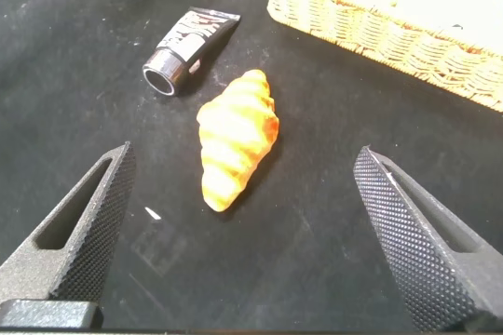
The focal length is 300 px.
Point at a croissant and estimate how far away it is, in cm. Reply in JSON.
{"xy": [238, 135], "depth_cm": 28.7}
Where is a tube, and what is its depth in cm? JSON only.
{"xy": [187, 46], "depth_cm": 34.3}
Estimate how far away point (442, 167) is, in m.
0.271
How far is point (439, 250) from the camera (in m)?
0.083
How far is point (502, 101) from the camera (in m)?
0.260
